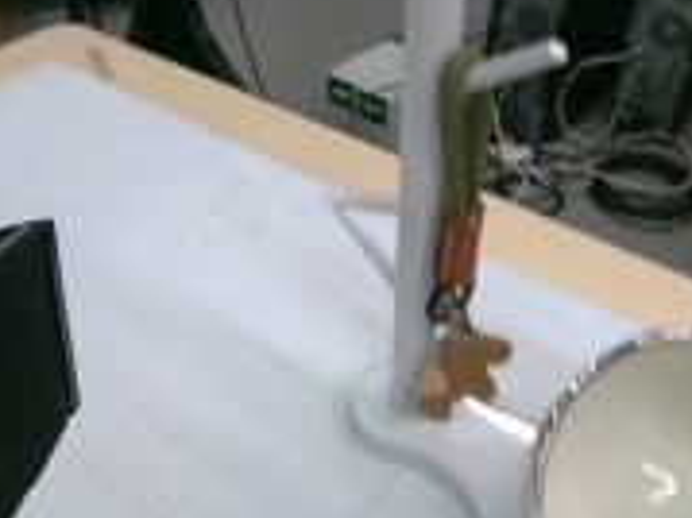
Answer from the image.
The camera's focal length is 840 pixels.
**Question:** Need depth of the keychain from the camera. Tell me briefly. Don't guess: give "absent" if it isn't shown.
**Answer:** Roughly 13.1 in from the viewpoint.

